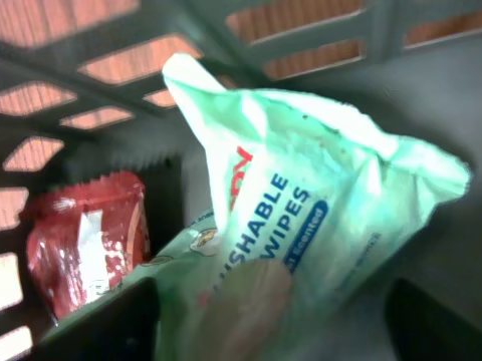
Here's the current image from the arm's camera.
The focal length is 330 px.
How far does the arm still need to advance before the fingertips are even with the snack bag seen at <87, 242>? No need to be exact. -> 2 centimeters
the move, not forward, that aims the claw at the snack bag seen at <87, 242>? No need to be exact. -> Left by 6 centimeters, up by 1 centimeter
